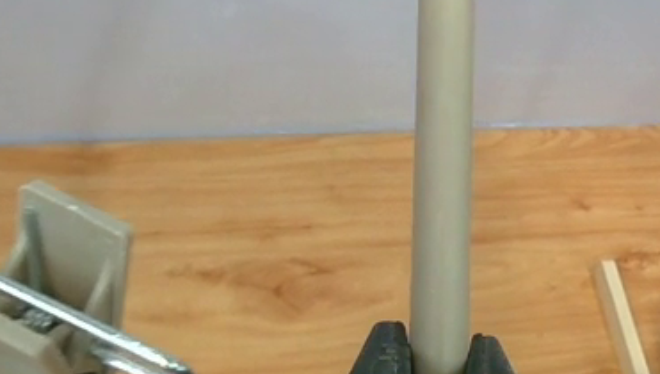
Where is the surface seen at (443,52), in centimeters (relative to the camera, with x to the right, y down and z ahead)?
(2.0, -2.3, 13.4)

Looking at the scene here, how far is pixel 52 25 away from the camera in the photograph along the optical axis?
0.59 metres

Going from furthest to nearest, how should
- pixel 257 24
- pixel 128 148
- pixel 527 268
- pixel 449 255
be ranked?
pixel 128 148
pixel 527 268
pixel 257 24
pixel 449 255

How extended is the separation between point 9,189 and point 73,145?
0.06m

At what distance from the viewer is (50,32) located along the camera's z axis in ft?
1.97

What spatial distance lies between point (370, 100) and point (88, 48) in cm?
22.7

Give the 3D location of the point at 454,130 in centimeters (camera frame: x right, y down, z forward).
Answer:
(2.2, -1.0, 13.1)

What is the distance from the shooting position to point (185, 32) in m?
0.61

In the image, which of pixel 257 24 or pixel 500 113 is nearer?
pixel 257 24

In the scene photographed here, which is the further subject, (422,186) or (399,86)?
(399,86)

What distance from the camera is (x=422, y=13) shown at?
13.8 centimetres

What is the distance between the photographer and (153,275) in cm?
64.4

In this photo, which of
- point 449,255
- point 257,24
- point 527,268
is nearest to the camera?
point 449,255

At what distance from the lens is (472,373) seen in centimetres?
11.6

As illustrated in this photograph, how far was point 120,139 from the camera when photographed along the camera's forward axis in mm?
711

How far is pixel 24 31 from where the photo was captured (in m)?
0.60

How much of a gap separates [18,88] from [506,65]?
0.39 m

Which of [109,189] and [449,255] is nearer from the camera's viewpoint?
[449,255]

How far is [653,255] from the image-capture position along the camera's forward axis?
665 mm

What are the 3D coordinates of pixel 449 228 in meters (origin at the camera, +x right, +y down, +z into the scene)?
(0.020, 0.007, 0.128)

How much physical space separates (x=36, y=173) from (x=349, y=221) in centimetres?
26.4

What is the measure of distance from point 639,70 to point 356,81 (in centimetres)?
25.6

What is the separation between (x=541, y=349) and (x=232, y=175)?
0.31 metres
